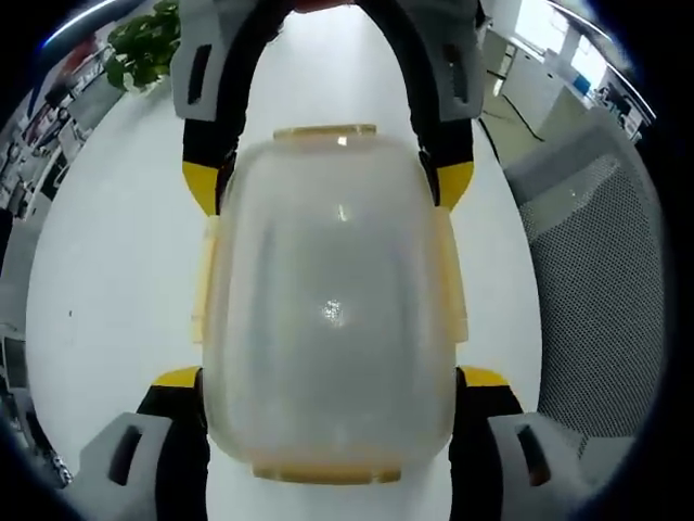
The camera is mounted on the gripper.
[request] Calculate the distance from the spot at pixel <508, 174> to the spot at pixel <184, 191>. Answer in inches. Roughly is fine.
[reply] 14 inches
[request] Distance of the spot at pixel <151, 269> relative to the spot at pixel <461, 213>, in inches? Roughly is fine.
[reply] 12 inches
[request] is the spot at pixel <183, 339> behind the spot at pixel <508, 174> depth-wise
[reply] no
